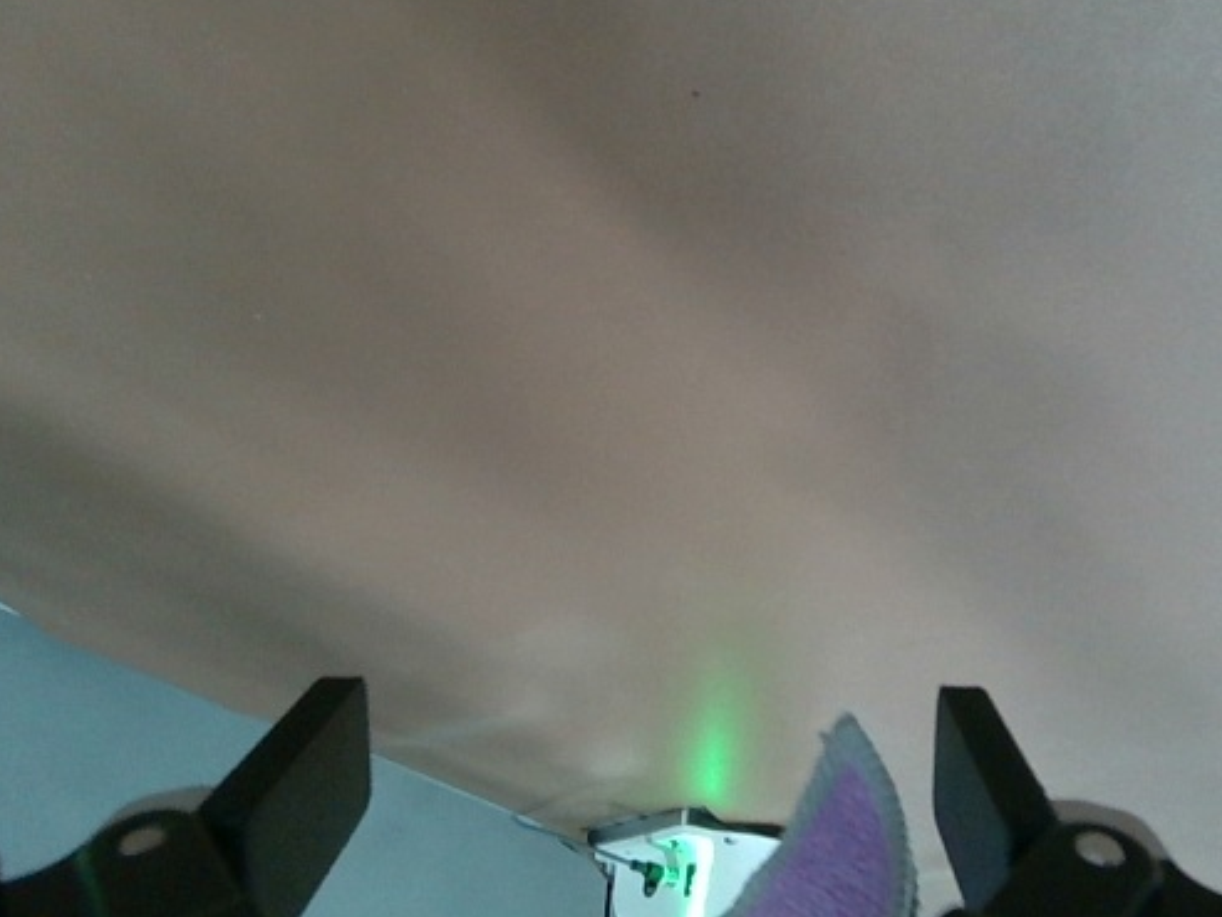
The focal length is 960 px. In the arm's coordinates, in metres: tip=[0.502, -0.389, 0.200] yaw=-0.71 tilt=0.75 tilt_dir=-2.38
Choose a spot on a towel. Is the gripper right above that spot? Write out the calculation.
Towel: at (839, 878)
Going straight down, the gripper lands at: (733, 93)
Error right in the image ≈ 0.033 m
Error up in the image ≈ -0.024 m
Image right, in the arm's axes = (cos(yaw), sin(yaw)) = (cos(-0.71), sin(-0.71)) = (0.758, -0.652)
Image up, in the arm's axes = (-sin(yaw), cos(yaw)) = (0.652, 0.758)
Move = error right · image right + error up · image up = 0.033 · (0.758, -0.652) + (-0.024) · (0.652, 0.758) = (0.009, -0.040) m
Goal = tip + move = (0.502, -0.389) + (0.009, -0.040) = (0.511, -0.429) m
Length of the move = √(0.009² + (-0.040)²) = 0.041 m
Lined up (within 0.02 m)? 0.041 ≥ 0.02, so no
